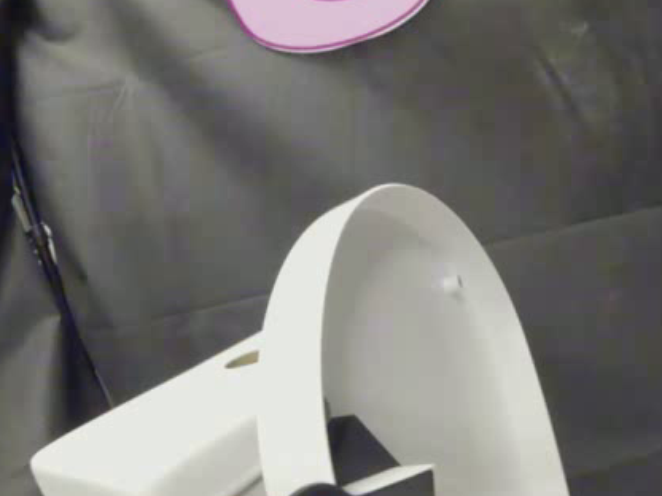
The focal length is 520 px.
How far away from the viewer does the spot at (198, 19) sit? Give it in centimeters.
63 cm.
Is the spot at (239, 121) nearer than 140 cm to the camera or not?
Yes.
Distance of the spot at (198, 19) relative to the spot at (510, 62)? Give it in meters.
0.41 m.
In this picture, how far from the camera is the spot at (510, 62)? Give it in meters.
0.58 m.
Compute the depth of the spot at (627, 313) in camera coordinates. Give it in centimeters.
60 cm.
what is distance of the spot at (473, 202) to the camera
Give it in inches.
24 in.
